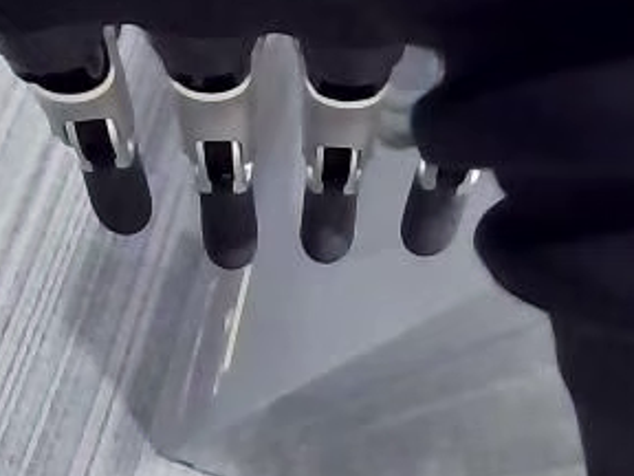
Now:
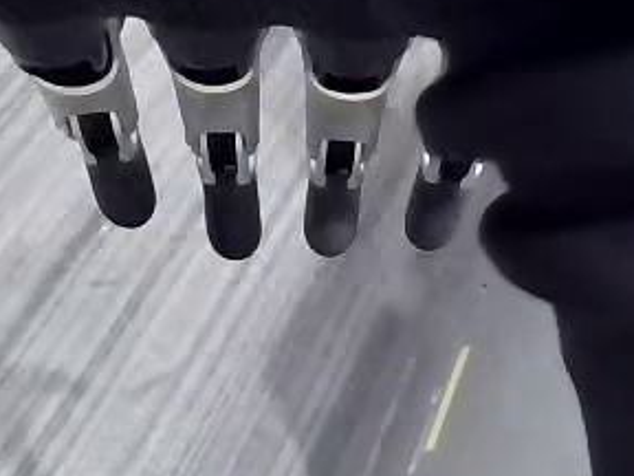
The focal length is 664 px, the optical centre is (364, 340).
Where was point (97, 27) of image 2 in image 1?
on the gripper
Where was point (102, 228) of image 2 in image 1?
out of view
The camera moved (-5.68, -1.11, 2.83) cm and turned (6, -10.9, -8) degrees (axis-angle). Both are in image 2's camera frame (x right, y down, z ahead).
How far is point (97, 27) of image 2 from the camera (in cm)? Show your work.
Same point in image 1: it moves with the camera, so can't triangulate
Depth ≈ 11.2 cm
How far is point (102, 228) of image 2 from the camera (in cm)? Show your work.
Same point in image 1: out of view, so can't triangulate
Depth ≈ 60.3 cm
